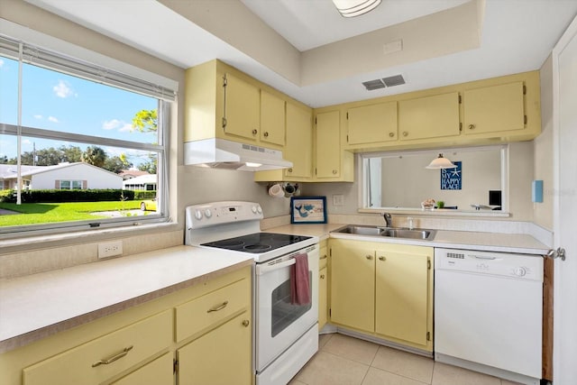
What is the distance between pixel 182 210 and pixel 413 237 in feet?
6.82

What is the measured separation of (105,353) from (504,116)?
2.77 metres

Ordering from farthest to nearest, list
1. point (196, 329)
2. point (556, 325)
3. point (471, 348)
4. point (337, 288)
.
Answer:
point (337, 288) → point (471, 348) → point (556, 325) → point (196, 329)

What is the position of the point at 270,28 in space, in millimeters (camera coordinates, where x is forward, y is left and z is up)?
(2037, 127, 1185)

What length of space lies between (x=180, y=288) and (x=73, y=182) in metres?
0.94

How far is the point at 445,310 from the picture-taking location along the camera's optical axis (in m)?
2.04

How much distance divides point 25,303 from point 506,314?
2550 millimetres

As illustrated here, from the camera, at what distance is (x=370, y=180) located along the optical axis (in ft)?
10.2

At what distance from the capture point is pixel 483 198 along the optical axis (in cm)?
254

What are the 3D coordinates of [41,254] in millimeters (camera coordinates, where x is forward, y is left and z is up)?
(1335, 1167, -294)

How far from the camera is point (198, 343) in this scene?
130 centimetres

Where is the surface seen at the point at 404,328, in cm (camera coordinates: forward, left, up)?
(218, -89, -105)

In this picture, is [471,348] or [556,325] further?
[471,348]

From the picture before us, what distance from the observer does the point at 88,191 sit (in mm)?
1632

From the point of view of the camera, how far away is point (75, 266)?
1.43m

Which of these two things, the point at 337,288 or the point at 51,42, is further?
the point at 337,288

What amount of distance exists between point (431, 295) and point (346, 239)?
0.74 metres

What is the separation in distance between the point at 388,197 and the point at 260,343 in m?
2.03

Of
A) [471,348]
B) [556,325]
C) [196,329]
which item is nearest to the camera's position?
[196,329]

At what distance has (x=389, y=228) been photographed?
2752mm

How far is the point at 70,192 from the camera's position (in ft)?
5.09

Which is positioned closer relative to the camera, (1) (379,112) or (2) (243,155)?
(2) (243,155)

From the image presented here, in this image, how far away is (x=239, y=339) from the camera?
1525 millimetres
